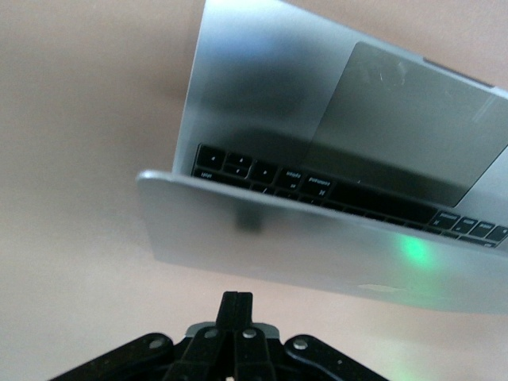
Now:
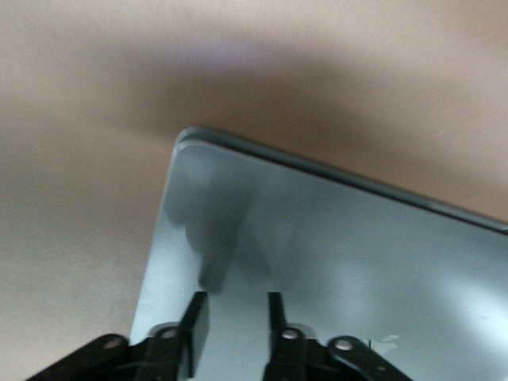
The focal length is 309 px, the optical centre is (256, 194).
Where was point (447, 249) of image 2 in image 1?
[438, 111]
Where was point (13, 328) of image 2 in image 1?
[72, 191]
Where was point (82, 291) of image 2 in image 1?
[126, 154]
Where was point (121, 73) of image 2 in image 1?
out of view
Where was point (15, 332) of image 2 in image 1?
[73, 196]
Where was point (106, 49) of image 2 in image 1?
out of view
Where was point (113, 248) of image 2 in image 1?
[152, 109]
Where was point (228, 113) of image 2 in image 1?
out of view
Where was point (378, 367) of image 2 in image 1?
on the gripper
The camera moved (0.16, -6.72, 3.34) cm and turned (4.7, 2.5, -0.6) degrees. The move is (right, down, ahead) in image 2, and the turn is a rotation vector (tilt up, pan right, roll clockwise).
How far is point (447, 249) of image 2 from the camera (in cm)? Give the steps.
Match in image 1: (438, 111)
Lens distortion: small
Without the rotation = (438, 111) rotated by (-4.7, -2.5, 0.6) degrees = (418, 141)
Shift in y = 141 − 249 = -108 px
Pixels from centre = 141 − 194 = -53 px
Depth = (focal length × move down − pixels from centre × move ahead) ÷ shift = (309 × (-6.72) − (-53) × 3.34) ÷ (-108) = (-2076.48 − (-177.02)) ÷ (-108) = -1899.46 ÷ (-108) = 17.6 cm
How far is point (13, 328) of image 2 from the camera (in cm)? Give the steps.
Match in image 1: (72, 191)
Lens distortion: small
Without the rotation = (72, 191) rotated by (-4.7, -2.5, 0.6) degrees = (53, 215)
Shift in y = 215 − 328 = -113 px
Pixels from centre = 215 − 194 = 21 px
Depth = (focal length × move down − pixels from centre × move ahead) ÷ shift = (309 × (-6.72) − 21 × 3.34) ÷ (-113) = (-2076.48 − 70.14) ÷ (-113) = -2146.62 ÷ (-113) = 19.0 cm
